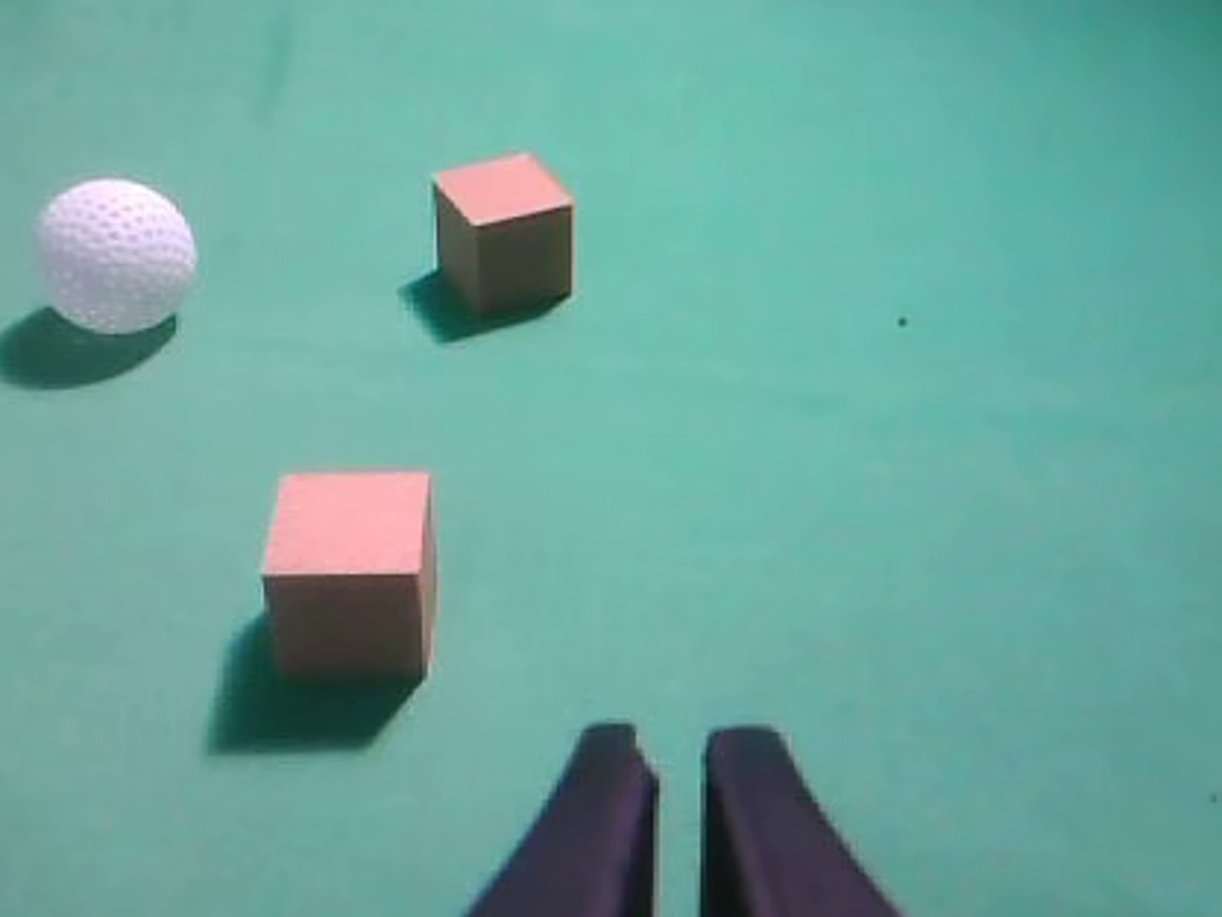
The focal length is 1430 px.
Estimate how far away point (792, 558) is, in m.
0.323
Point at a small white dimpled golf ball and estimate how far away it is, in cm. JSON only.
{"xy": [112, 238], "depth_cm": 35.7}
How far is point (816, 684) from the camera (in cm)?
29.5
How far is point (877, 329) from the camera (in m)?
0.397
